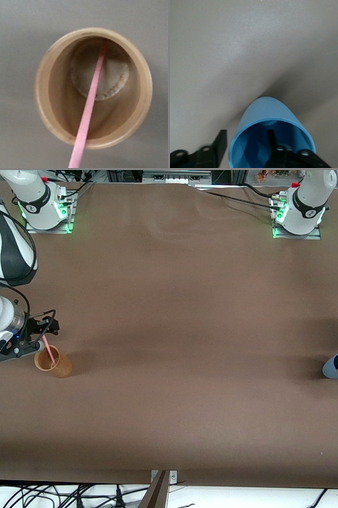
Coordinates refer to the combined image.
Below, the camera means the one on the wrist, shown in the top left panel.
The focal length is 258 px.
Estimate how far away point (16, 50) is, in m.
0.30
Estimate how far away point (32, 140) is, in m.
0.32
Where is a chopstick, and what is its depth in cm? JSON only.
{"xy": [83, 137], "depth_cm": 17.4}
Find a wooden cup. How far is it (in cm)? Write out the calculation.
Position in the image: (138, 107)
Edges: (34, 88), (152, 88)
Span in the image = 152 - 34 = 118 px
Actual span ≈ 8.1 cm
Depth = focal length * actual span / span in the image = 258 * 8.1 / 118 = 17.7 cm
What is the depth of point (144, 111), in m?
0.17
